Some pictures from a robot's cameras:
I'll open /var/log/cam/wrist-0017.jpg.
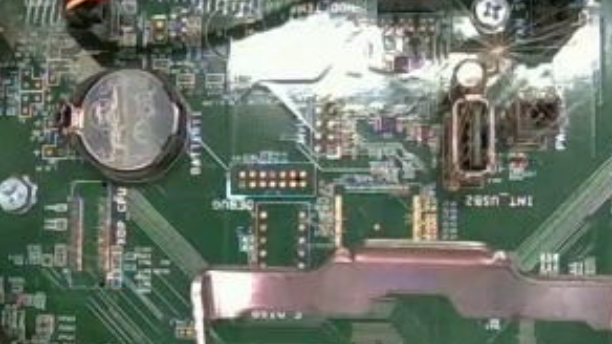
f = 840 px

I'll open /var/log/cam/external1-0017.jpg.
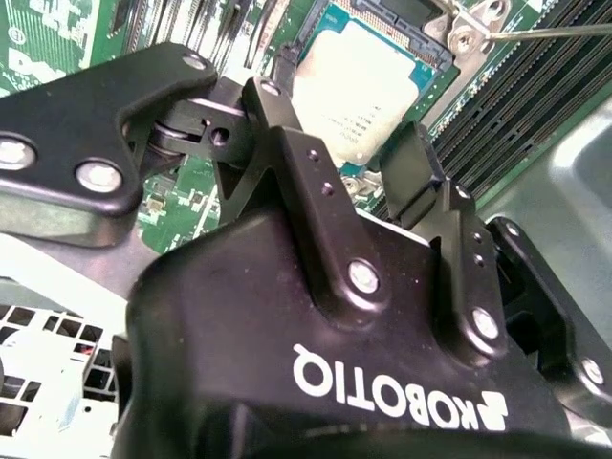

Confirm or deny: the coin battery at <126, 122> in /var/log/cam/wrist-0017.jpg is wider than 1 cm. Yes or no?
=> yes
